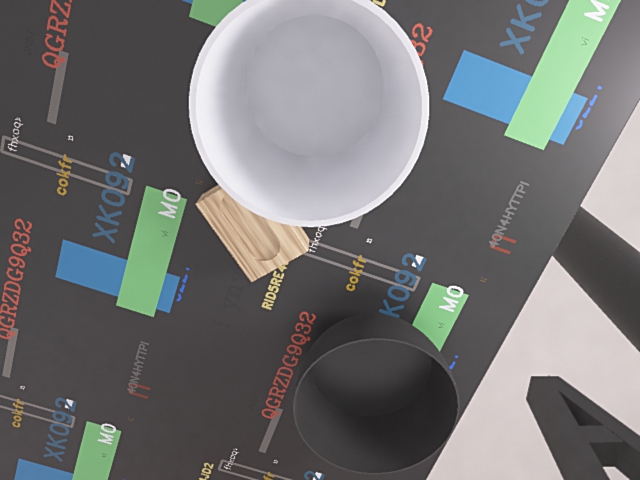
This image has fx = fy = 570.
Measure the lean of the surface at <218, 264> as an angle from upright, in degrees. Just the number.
90
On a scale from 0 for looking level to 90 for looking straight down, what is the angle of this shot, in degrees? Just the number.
68
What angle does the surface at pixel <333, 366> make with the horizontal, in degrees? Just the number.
0
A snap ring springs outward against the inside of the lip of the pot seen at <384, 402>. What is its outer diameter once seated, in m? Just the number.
0.153
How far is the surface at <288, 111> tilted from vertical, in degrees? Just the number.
90
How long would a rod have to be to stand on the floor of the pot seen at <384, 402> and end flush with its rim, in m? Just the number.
0.069
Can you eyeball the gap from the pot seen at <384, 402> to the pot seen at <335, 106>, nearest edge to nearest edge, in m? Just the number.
0.142
